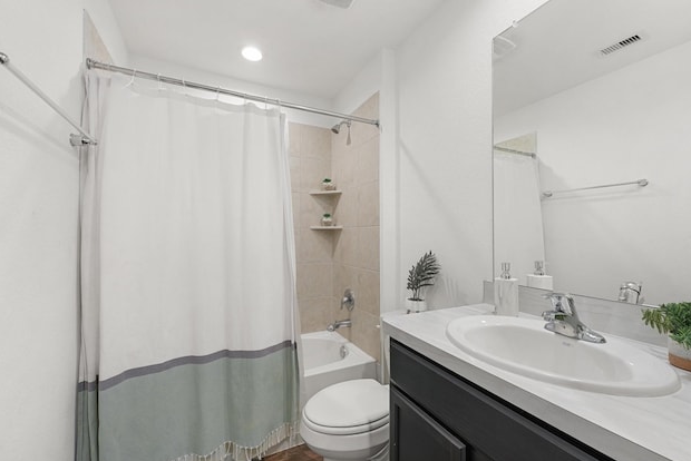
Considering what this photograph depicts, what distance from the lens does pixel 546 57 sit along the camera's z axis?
113 cm

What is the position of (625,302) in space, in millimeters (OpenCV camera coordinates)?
(838, 215, 885)

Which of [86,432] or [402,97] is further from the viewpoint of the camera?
[402,97]

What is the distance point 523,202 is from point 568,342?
573mm

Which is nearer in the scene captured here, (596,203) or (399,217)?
(596,203)

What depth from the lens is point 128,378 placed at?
4.16 ft

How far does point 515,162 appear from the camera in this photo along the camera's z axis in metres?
1.23

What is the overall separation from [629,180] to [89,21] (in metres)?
2.16

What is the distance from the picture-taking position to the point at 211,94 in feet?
7.79

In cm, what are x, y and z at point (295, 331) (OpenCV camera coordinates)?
(-27, 55, 161)

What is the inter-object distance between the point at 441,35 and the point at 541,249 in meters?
1.25

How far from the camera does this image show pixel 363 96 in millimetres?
2229

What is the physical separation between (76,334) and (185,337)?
0.40 metres

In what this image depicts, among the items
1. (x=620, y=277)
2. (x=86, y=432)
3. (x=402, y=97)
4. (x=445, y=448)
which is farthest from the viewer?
(x=402, y=97)

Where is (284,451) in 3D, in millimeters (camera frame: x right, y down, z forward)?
(-360, 1303, 1738)

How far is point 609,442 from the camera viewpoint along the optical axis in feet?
1.52

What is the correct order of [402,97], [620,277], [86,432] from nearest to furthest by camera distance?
[620,277] < [86,432] < [402,97]

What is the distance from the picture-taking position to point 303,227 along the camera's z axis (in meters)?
2.65

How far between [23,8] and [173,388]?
146 cm

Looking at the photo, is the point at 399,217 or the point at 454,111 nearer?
the point at 454,111

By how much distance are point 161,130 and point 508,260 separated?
5.50ft

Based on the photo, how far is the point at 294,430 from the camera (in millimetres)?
1637

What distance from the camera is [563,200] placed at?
1054 mm
